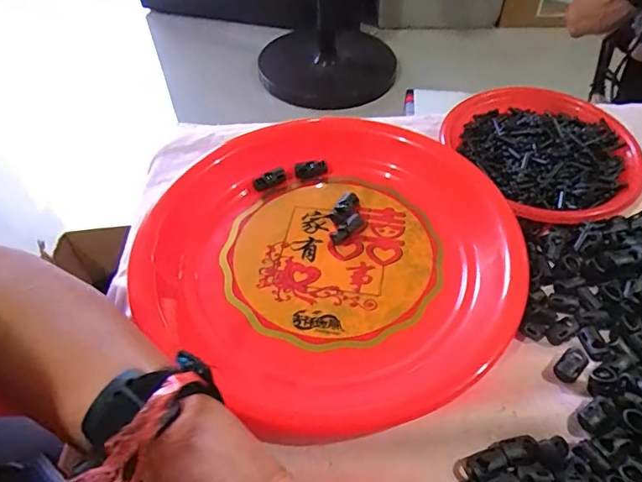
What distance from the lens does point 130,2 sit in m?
1.704

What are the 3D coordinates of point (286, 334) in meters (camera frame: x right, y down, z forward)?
(-0.022, 0.060, 0.312)

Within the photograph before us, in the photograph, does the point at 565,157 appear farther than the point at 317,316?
Yes

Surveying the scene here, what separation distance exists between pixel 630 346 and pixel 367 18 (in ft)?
4.977

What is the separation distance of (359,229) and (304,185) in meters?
0.070

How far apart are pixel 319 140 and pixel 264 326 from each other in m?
0.169

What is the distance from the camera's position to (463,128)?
429 millimetres

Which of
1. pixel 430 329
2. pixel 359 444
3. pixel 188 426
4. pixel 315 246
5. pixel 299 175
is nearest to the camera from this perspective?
pixel 188 426

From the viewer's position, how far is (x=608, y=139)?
39.4 cm

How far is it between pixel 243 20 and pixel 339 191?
1382 millimetres

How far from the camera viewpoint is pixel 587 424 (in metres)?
0.260

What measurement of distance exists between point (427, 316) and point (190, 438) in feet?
0.564

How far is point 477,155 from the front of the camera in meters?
0.398

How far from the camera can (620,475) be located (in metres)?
0.232

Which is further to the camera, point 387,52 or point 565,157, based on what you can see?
point 387,52

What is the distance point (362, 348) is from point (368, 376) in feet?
0.064

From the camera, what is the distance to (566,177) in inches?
14.42

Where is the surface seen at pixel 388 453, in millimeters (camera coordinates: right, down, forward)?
(37, 116, 262)

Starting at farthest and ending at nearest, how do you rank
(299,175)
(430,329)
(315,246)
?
(299,175) > (315,246) > (430,329)

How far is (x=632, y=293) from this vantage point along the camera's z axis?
0.300 meters

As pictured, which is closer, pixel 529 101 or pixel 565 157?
pixel 565 157

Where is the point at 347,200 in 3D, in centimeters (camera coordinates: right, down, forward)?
(2.1, -3.1, 36.9)

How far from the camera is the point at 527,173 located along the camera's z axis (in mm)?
375
